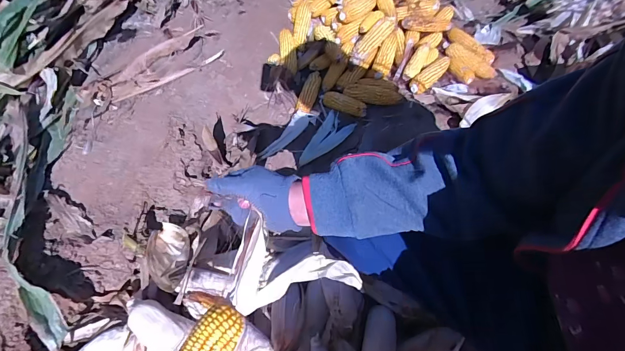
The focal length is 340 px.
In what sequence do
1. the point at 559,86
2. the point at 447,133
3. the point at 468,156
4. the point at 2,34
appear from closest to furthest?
the point at 559,86 → the point at 468,156 → the point at 447,133 → the point at 2,34

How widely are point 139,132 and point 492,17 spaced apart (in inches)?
51.11

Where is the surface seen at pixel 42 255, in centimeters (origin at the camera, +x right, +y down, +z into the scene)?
(-54.3, 16.2, 68.7)

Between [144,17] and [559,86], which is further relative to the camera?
[144,17]

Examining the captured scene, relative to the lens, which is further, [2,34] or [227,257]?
[2,34]

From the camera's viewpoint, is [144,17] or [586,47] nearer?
[586,47]

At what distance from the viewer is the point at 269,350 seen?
24.43 inches

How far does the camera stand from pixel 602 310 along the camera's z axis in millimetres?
218

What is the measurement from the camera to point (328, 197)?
0.386 m

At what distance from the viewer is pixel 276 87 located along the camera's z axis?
99.4 cm

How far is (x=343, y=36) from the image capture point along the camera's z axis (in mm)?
1145

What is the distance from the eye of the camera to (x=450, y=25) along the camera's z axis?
1.198m

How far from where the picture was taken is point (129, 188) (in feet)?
2.655

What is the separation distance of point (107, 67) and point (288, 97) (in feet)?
2.082

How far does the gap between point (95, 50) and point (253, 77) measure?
1.804 ft

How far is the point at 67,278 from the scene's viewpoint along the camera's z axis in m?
0.696

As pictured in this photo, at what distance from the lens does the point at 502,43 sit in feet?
3.862

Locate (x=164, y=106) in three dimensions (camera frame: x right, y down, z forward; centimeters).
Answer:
(-40.5, -18.8, 93.3)

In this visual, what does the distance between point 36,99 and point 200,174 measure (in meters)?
0.576

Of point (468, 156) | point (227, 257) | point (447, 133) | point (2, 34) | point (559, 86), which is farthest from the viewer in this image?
point (2, 34)

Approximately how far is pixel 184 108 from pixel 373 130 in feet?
1.782

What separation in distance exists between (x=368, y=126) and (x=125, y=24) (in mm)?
949

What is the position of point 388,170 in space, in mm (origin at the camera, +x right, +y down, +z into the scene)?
(85, -5, 384)
